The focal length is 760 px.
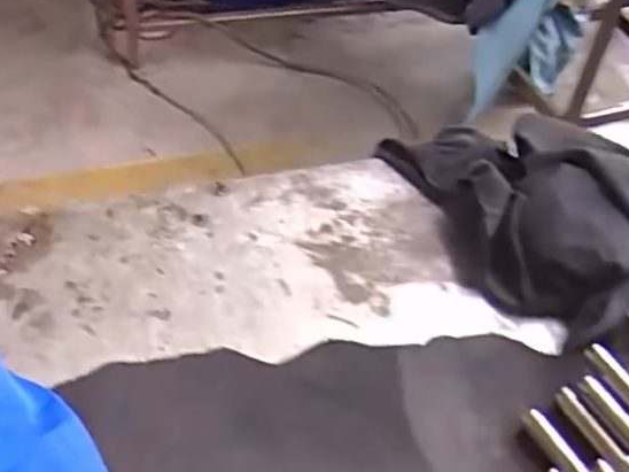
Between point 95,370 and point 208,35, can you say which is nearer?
point 95,370

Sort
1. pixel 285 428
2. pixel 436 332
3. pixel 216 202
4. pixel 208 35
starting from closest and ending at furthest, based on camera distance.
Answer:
1. pixel 285 428
2. pixel 436 332
3. pixel 216 202
4. pixel 208 35

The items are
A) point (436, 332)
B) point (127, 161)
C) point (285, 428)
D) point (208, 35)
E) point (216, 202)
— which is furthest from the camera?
point (208, 35)

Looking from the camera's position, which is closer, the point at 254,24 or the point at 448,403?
the point at 448,403

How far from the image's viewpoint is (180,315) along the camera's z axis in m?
0.472

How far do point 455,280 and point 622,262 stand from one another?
0.354 feet

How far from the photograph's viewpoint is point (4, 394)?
336 mm

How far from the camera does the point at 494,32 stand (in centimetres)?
178.6

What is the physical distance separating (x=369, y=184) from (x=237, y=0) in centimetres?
156.8

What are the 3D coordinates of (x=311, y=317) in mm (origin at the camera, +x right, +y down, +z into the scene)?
(-2, 52, 488)

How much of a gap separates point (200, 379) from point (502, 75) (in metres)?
1.483

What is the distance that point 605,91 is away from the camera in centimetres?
196.7

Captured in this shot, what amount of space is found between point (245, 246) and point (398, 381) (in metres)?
0.139

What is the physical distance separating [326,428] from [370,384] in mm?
44

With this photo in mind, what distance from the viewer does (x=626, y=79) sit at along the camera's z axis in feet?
6.471

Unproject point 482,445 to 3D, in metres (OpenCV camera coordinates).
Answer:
(0.094, 0.117, 0.441)

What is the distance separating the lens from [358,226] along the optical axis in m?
0.546

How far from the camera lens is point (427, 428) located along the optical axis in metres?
0.444

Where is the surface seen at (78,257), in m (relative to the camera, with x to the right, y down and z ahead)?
(-0.156, 0.015, 0.495)

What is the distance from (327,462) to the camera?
417mm

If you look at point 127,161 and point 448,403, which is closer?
point 448,403

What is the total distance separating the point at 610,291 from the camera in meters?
0.503

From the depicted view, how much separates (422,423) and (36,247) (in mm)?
274
